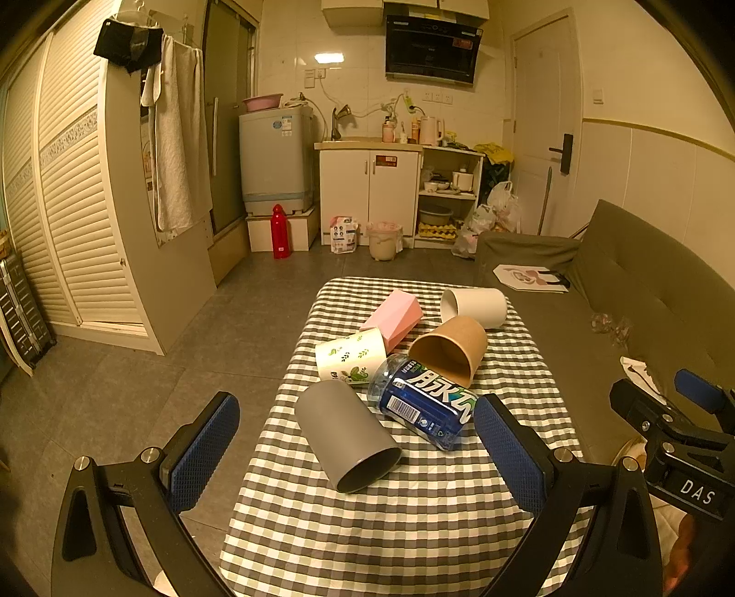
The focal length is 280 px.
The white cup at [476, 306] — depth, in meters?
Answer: 0.416
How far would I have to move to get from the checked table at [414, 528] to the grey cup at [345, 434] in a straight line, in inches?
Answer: 4.6
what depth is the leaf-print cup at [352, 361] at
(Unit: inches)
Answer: 12.7
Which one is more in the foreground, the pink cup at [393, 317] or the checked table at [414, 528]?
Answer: checked table
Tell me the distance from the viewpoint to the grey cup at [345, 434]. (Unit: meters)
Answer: 0.227
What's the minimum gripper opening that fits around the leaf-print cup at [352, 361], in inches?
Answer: 3.3
